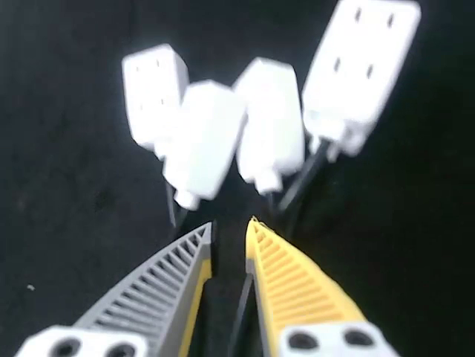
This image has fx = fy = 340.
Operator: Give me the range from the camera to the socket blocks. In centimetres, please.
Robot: That's 14 cm.
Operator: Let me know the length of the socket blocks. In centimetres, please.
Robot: I'd say 6 cm.
